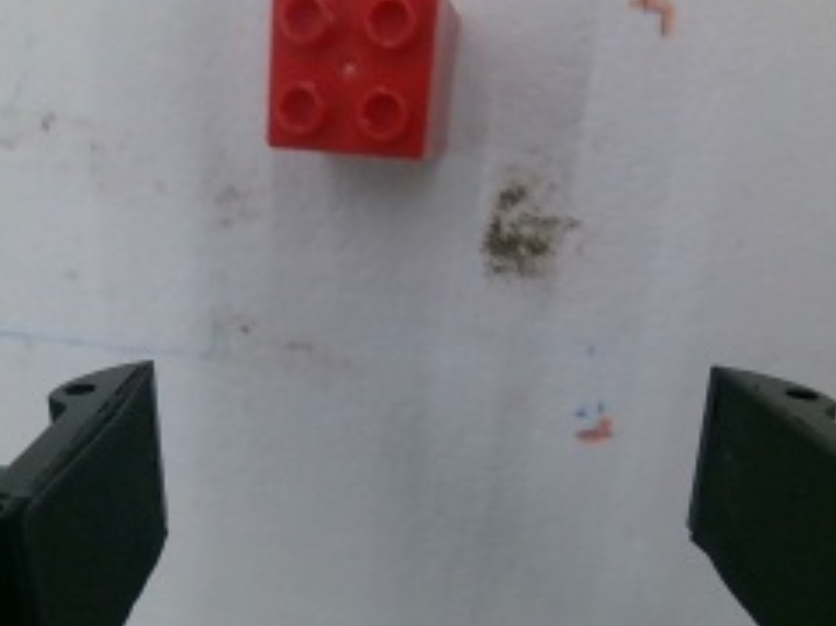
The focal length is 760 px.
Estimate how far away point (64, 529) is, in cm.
7.6
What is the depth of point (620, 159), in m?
0.171
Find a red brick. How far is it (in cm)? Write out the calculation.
Pixel: (365, 68)
Edges: (272, 59), (432, 70)
Apparent size = √((432 − 272)² + (70 − 59)²) = 160 px
Physical size ≈ 3.0 cm
Distance from the camera = focal length × physical size / apparent size = 760 × 3.0 / 160 = 14.2 cm
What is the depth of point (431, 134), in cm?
15.0
